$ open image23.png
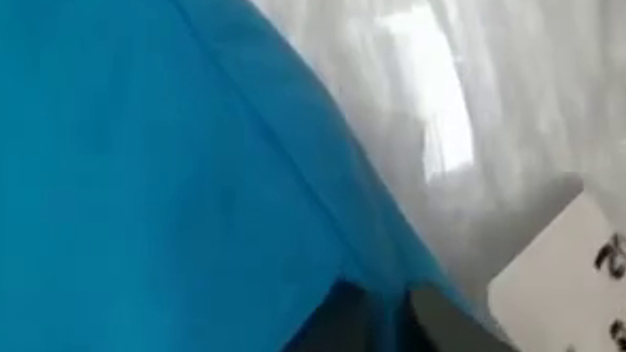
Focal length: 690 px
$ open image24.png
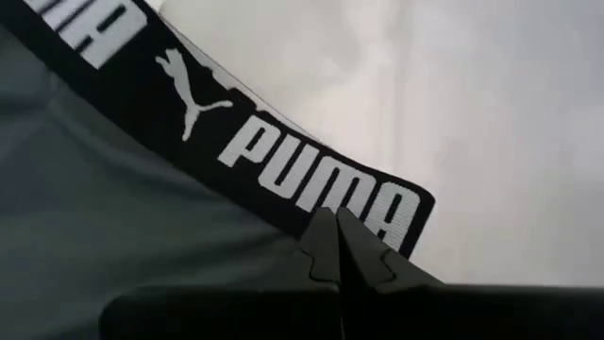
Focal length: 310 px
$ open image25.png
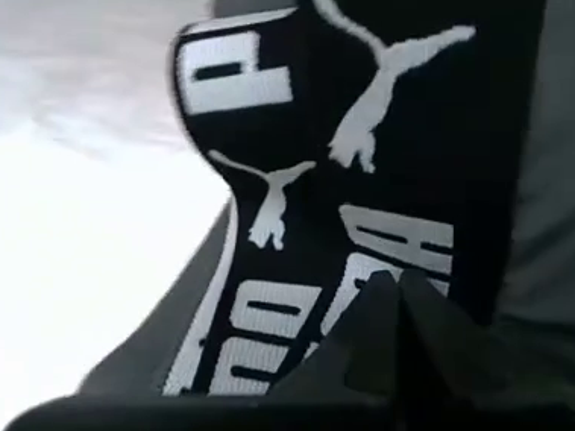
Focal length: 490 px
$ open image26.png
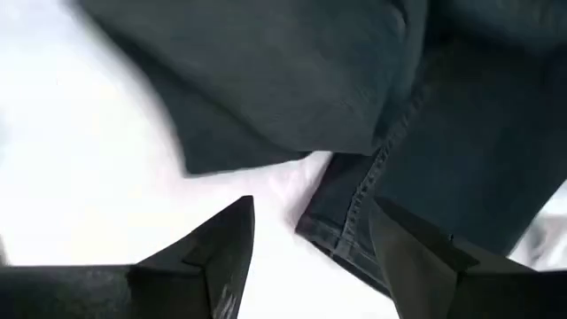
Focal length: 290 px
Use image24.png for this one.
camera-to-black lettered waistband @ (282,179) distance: 0.14 m.
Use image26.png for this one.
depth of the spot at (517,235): 0.23 m.
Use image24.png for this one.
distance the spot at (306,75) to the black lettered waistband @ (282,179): 0.06 m.
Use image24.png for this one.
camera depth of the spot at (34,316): 0.12 m.
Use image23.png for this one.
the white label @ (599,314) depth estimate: 0.14 m.
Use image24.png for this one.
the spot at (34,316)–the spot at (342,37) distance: 0.19 m.
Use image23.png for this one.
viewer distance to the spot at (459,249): 0.14 m.
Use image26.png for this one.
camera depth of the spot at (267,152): 0.25 m.
